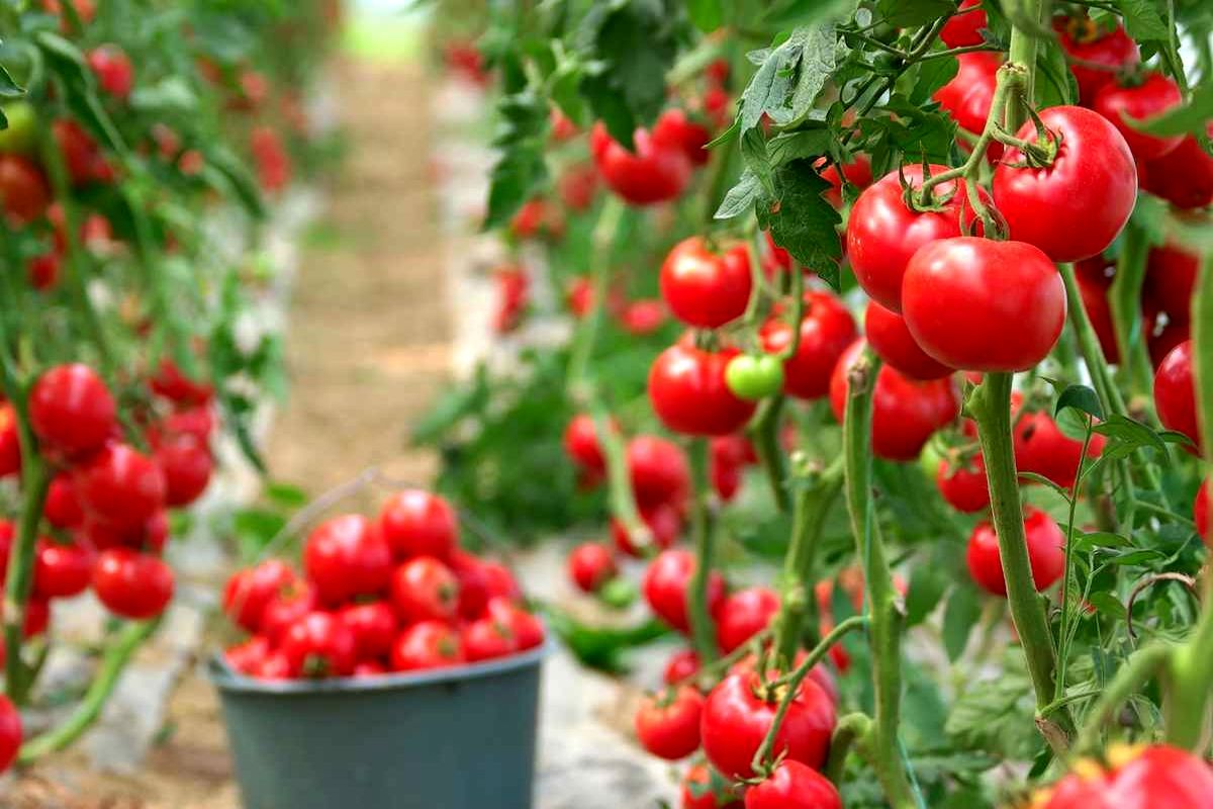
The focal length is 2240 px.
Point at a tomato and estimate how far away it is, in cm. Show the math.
Pixel: (984, 303)
Endpoints: (903, 289), (1063, 317)
Apparent size = sqrt((1063 - 903)**2 + (317 - 289)**2) = 162 px
True size ~ 7.9 cm
Depth = focal length * true size / apparent size = 2240 * 7.9 / 162 = 109.2 cm
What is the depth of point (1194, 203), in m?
1.372
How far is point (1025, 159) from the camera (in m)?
1.112
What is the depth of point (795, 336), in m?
1.493
